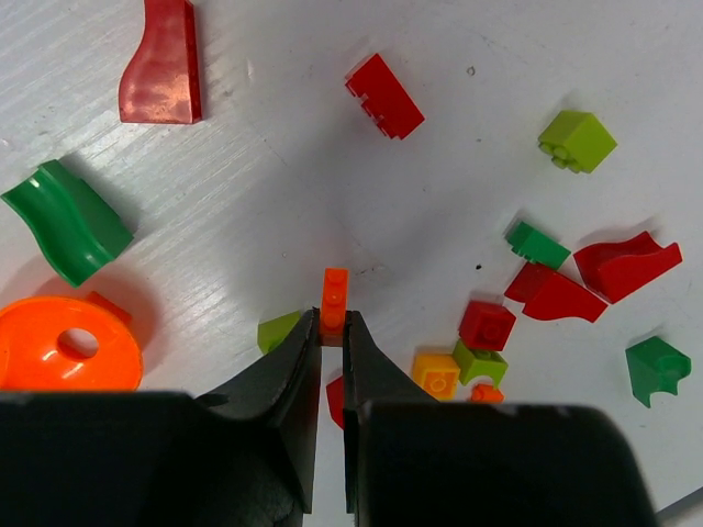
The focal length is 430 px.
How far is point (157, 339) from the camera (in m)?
0.158
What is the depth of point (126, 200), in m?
0.138
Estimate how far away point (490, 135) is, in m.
0.149
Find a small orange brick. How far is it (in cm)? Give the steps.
Position in the image: (334, 294)
Edge pixels: (330, 345), (336, 269)
Size in pixels = √((336 − 330)² + (345 − 269)²) = 76 px
True size ≈ 2.4 cm
Distance from the camera = focal length × true size / size in pixels = 430 × 2.4 / 76 = 13.6 cm
